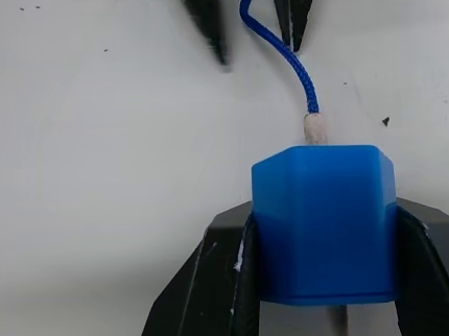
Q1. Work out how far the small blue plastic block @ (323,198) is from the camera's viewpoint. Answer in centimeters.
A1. 7.8 centimeters

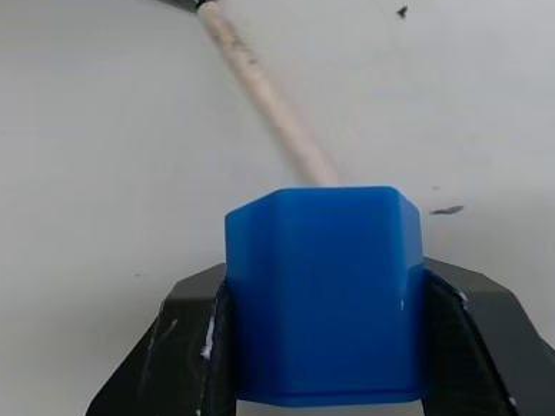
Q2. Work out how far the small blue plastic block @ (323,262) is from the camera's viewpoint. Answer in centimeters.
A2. 7.9 centimeters

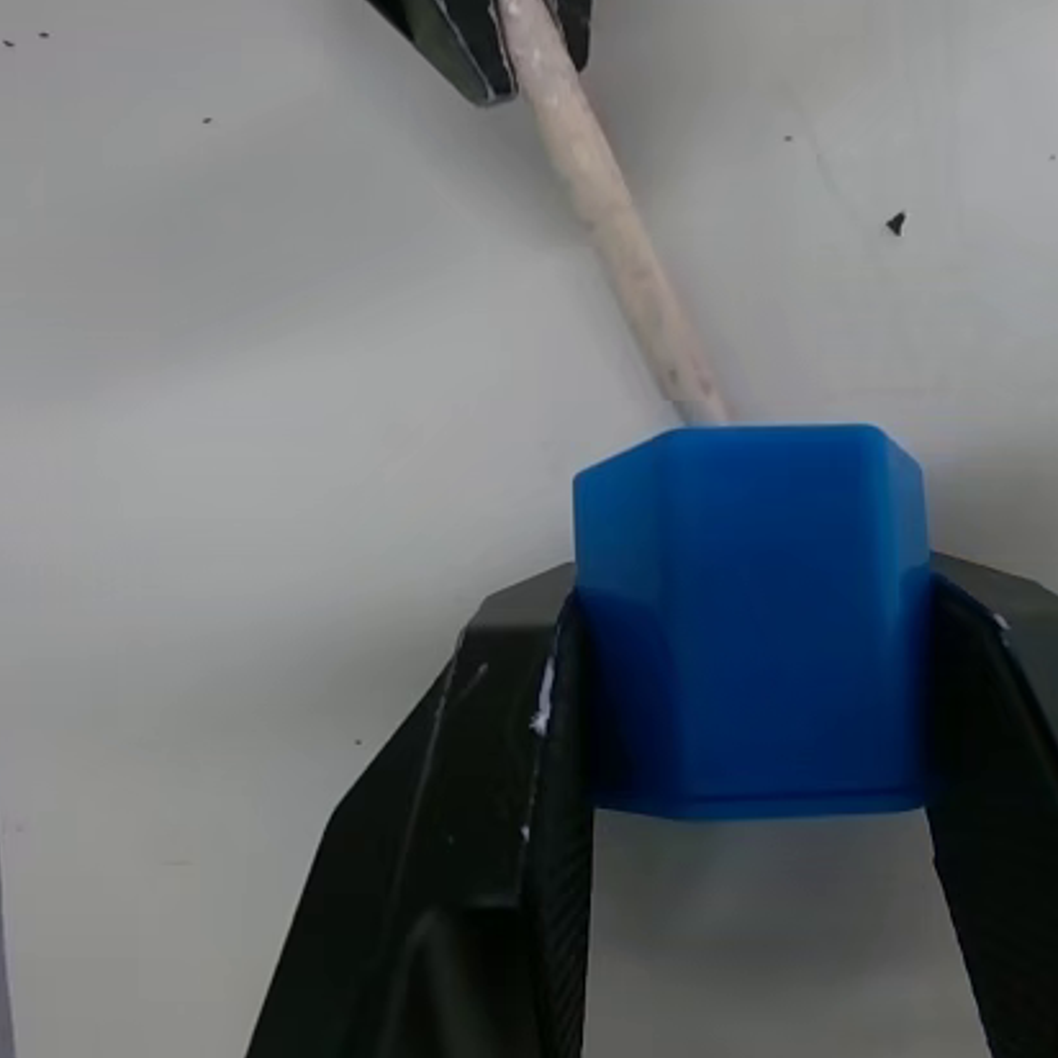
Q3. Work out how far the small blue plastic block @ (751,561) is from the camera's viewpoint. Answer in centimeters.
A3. 7.8 centimeters

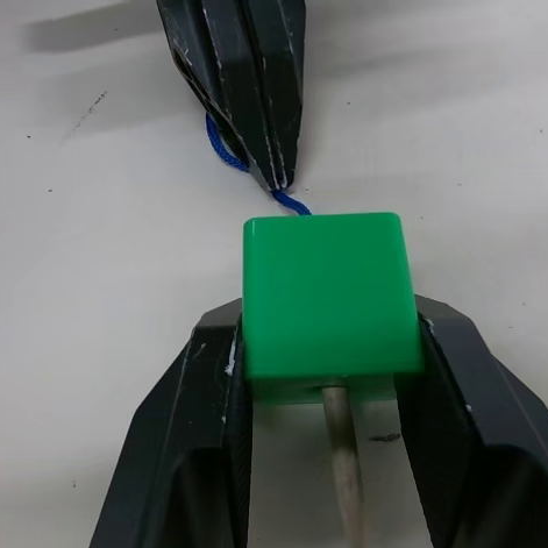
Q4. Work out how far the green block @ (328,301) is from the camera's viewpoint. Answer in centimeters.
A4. 7.3 centimeters

